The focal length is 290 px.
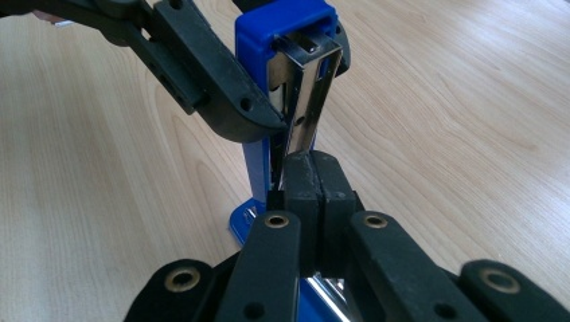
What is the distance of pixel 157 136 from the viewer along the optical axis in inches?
8.51

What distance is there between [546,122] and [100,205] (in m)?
0.34

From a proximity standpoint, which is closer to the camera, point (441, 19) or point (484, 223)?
point (484, 223)

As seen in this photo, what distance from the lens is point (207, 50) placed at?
0.07m

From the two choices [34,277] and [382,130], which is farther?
[382,130]

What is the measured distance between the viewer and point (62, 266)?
16.2cm

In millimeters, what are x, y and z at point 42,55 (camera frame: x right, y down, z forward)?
(-220, -96, 264)

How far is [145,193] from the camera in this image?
18.9cm

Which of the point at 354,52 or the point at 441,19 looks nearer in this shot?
the point at 354,52

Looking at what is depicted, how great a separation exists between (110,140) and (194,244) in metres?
0.11

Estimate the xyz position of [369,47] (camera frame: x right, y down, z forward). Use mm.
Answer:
(84, -112, 288)

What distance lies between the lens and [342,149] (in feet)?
0.70

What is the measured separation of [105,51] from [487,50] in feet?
1.22

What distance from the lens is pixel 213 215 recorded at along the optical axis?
0.18 metres

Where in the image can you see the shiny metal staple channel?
(305,94)

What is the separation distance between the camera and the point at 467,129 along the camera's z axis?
0.756ft

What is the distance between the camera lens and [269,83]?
0.07m

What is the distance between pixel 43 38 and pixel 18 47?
2.2cm
